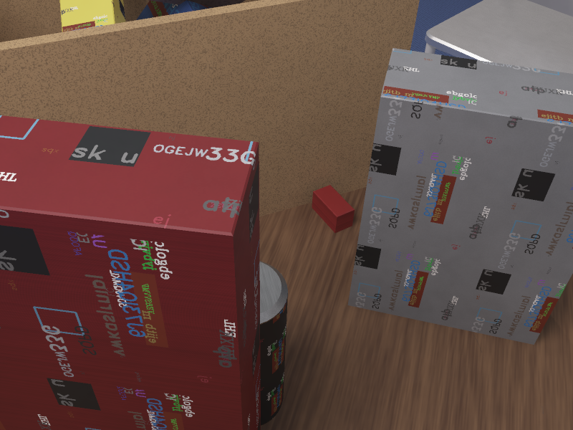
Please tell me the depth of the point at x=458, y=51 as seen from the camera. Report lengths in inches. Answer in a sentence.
Measured from the camera, the point at x=458, y=51 is 63.4 inches away.
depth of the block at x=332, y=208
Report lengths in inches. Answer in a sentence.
Looking through the camera, the block at x=332, y=208 is about 23.0 inches away.
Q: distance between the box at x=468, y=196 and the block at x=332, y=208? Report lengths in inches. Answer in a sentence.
The vector from the box at x=468, y=196 to the block at x=332, y=208 has a length of 7.3 inches.
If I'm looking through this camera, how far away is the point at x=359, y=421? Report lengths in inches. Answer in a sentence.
The distance from the camera to the point at x=359, y=421 comes out to 17.9 inches.
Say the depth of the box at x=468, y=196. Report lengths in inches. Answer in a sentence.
The camera is separated from the box at x=468, y=196 by 16.5 inches.
